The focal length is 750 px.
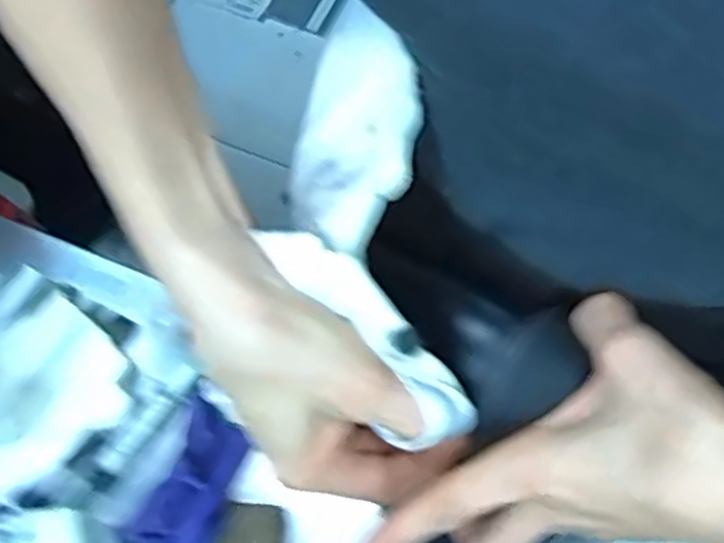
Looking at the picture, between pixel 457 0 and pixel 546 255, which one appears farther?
pixel 546 255

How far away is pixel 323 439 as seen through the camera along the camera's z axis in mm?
292

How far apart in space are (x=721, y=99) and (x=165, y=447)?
1.527 ft

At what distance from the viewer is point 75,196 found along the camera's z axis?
1.103m

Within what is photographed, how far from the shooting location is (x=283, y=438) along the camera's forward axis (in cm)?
28.3

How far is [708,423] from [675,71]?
0.112 meters

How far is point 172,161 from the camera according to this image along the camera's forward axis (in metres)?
0.286

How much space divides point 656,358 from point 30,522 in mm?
428

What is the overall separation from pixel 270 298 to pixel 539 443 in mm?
110

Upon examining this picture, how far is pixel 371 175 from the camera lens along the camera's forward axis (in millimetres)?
303

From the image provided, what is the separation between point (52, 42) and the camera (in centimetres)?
28.4

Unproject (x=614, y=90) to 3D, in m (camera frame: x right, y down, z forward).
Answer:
(0.067, -0.048, 0.192)

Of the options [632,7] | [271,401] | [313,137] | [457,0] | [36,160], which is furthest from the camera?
[36,160]

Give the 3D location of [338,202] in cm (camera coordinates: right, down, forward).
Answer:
(-0.8, -2.7, 30.2)

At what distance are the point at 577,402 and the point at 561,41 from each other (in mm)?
132

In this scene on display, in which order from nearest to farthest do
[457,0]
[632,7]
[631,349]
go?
[632,7], [457,0], [631,349]

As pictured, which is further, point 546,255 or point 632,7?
point 546,255

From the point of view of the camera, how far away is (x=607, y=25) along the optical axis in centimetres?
17.9

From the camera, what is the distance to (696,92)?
17.6 centimetres

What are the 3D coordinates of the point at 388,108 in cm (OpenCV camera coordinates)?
(1.2, -6.8, 32.1)

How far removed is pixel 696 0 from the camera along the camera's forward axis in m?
0.165

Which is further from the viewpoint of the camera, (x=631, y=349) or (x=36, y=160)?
(x=36, y=160)

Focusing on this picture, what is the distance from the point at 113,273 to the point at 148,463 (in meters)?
0.157
